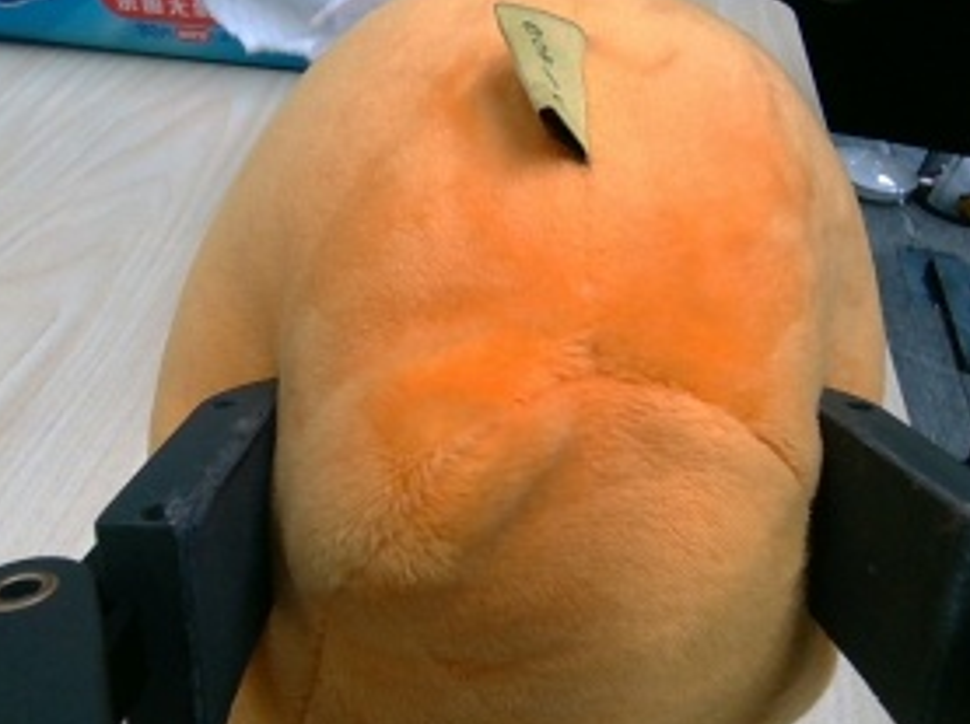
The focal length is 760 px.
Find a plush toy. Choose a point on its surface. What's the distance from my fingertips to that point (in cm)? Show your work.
Where the fingertips would meet: at (531, 425), depth ≈ 11.2 cm
Plush toy: at (551, 327), depth ≈ 6.7 cm
Forward = object depth − fingertip depth = 6.7 − 11.2 = -4.5 cm
Right of the fingertips ≈ -0.2 cm
Down from the fingertips ≈ -1.1 cm
Distance = √(forward² + right² + down²) = √((-4.5)² + (-0.2)² + (-1.1)²) = 4.6 cm
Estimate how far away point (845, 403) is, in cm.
8.6
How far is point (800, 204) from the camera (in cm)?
7.9
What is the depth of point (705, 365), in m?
0.068
